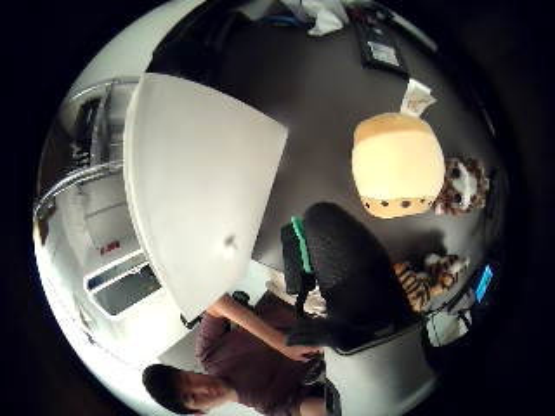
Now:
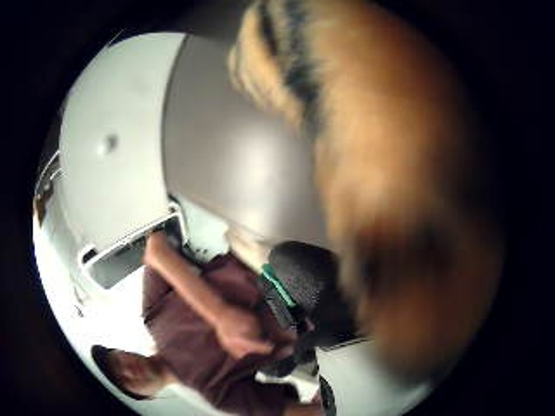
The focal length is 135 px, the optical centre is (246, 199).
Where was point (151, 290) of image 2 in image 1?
[214, 331]
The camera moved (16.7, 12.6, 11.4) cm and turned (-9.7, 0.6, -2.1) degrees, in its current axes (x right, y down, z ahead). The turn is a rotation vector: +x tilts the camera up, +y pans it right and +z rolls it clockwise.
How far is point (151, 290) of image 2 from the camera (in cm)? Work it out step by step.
Same point in image 1: (214, 331)
Lens distortion: too large to triangulate
Depth by eye ≈ 31.8 cm
